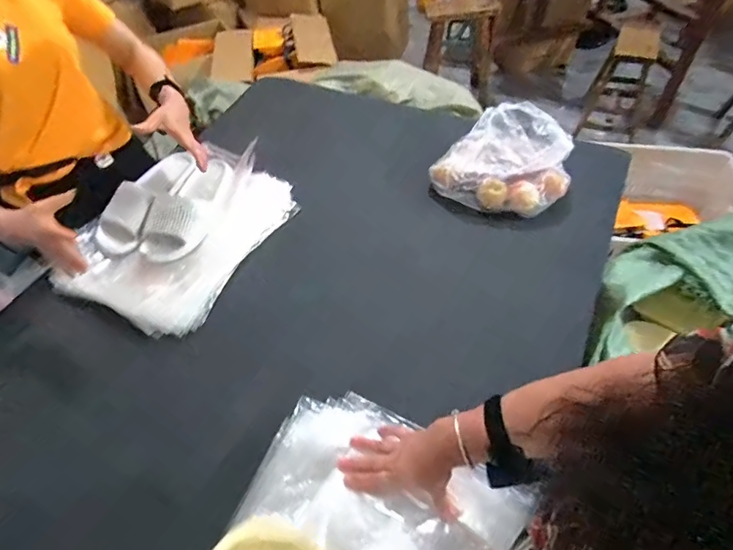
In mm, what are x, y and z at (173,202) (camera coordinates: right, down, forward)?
(-385, -143, 871)

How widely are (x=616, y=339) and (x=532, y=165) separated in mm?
506

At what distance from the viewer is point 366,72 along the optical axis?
1.480 m

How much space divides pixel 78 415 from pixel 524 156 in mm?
945

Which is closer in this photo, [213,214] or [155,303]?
[155,303]

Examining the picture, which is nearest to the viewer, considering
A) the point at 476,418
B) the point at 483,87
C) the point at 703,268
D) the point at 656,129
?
the point at 476,418

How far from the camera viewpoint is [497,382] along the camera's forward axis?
1.054m

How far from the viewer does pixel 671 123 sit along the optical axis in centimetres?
209.0

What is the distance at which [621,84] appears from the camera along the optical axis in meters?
2.082

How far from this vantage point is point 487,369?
3.474 feet

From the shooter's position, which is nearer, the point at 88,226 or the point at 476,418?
the point at 476,418

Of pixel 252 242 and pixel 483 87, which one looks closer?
pixel 252 242

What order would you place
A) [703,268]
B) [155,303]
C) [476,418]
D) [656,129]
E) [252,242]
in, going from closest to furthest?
[476,418], [155,303], [252,242], [703,268], [656,129]

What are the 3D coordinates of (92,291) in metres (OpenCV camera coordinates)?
(-0.508, 0.031, 0.811)

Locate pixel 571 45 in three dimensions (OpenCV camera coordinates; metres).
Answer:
(1.050, -1.173, 2.238)

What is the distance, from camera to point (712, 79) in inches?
85.46

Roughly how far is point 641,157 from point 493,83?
1.309 metres

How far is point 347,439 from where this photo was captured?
64.1 cm

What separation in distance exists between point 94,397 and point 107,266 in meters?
0.244

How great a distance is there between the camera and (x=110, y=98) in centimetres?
90.3

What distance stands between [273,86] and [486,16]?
1371 mm

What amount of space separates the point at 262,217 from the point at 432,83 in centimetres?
78.1

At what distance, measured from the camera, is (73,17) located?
80.4 centimetres
